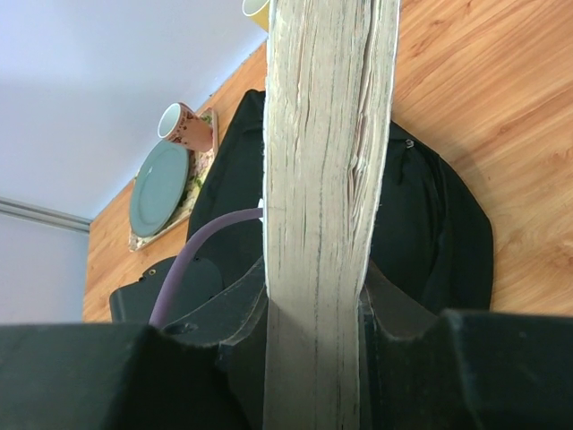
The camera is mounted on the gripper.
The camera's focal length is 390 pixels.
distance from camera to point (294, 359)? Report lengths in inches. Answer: 4.1in
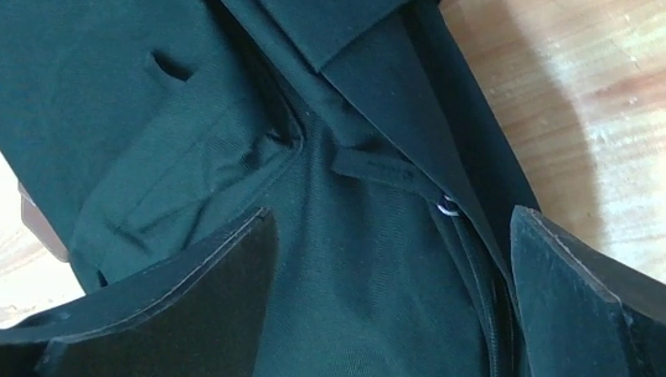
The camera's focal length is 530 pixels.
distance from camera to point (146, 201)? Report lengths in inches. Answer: 10.7in
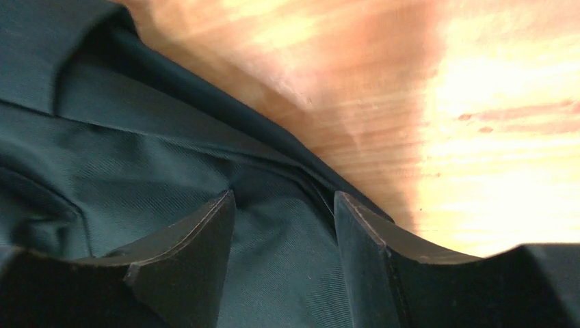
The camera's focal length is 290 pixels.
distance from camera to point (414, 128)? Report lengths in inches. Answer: 5.8in
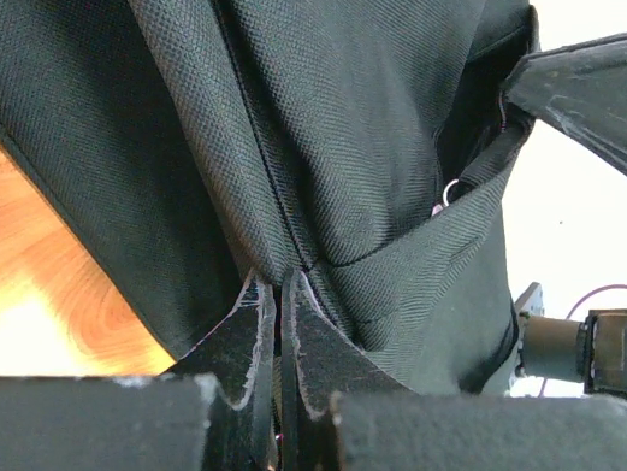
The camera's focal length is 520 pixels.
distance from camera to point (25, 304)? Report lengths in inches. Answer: 6.5in
